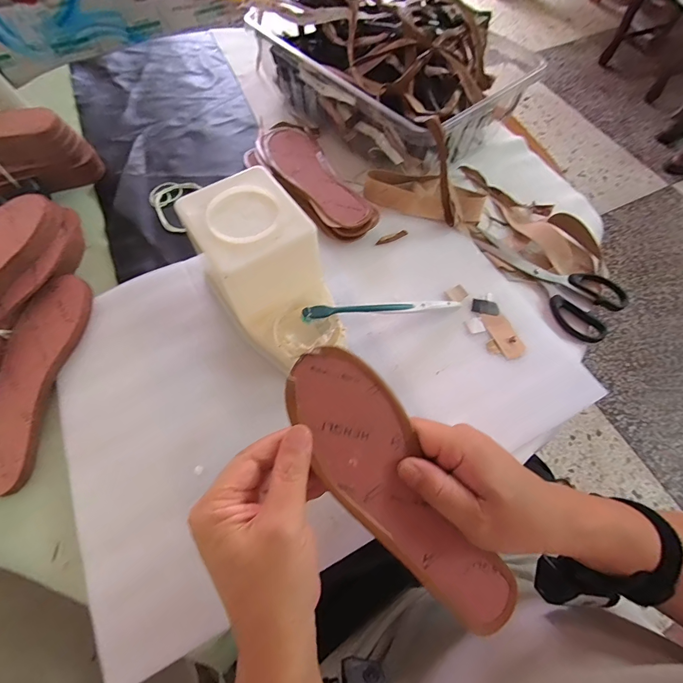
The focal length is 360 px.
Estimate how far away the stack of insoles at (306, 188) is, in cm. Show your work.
Edge pixels: (259, 134), (372, 229)
True span across the view ≈ 20.6 cm
Span in the image = sqrt((372 - 259)^2 + (229 - 134)^2) = 148 px
Depth = focal length * true span / span in the image = 360 * 20.6 / 148 = 50.1 cm
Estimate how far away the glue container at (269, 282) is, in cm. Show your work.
Edge pixels: (225, 178), (310, 350)
True span across the view ≈ 19.6 cm
Span in the image = sqrt((310 - 225)^2 + (350 - 178)^2) = 192 px
Depth = focal length * true span / span in the image = 360 * 19.6 / 192 = 36.8 cm
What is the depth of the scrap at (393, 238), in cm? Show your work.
Edge pixels: (375, 243), (408, 232)
True span across the view ≈ 4.5 cm
Span in the image = sqrt((408 - 375)^2 + (243 - 232)^2) = 35 px
Depth = focal length * true span / span in the image = 360 * 4.5 / 35 = 46.3 cm
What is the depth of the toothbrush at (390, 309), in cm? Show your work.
Edge pixels: (301, 317), (460, 303)
True span across the view ≈ 17.2 cm
Span in the image = sqrt((460 - 301)^2 + (317 - 303)^2) = 160 px
Depth = focal length * true span / span in the image = 360 * 17.2 / 160 = 38.7 cm
